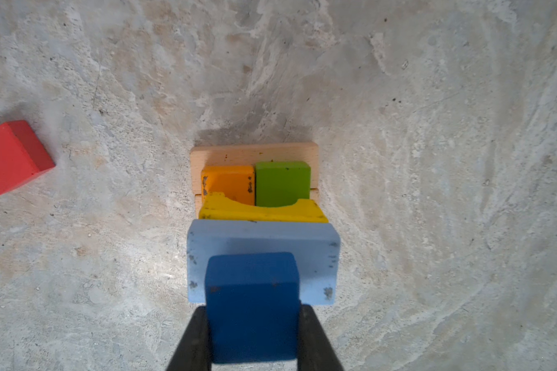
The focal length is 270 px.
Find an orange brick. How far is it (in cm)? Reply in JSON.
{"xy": [233, 181], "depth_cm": 14.8}
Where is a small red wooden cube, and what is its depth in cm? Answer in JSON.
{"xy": [9, 155], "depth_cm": 15.4}
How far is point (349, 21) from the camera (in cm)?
16.1
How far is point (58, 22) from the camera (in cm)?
15.5
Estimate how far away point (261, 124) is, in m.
0.17
